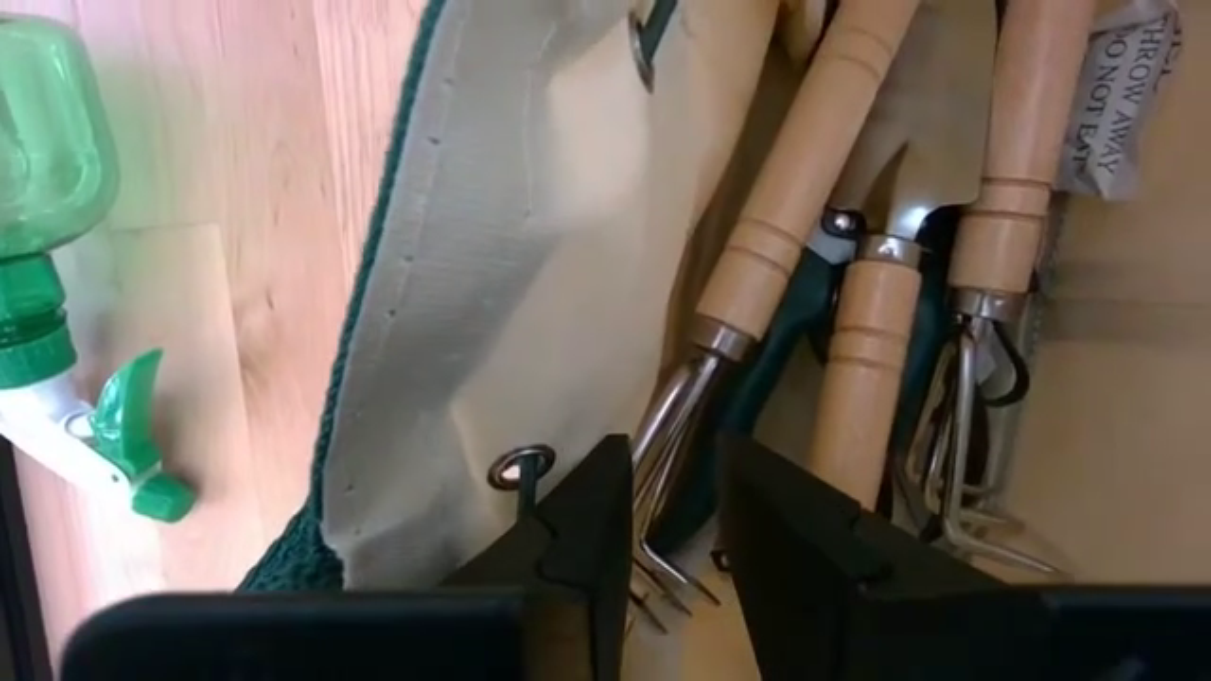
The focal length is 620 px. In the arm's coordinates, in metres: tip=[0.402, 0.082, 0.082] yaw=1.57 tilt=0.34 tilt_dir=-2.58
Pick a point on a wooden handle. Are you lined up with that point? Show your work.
Wooden handle: at (822, 125)
Going straight down, the gripper lands at: (694, 389)
Error right in the image ≈ 0.030 m
Error up in the image ≈ 0.064 m
Image right, in the arm's axes = (cos(yaw), sin(yaw)) = (cos(1.57), sin(1.57)) = (0.001, 1.000)
Image up, in the arm's axes = (-sin(yaw), cos(yaw)) = (-1.000, 0.001)
Move = error right · image right + error up · image up = 0.030 · (0.001, 1.000) + 0.064 · (-1.000, 0.001) = (-0.064, 0.030) m
New position = tip + move = (0.402, 0.082) + (-0.064, 0.030) = (0.338, 0.112) m
Distance to move = √((-0.064)² + 0.030²) = 0.071 m
Lined up (within 0.02 m)? 0.071 ≥ 0.02, so no
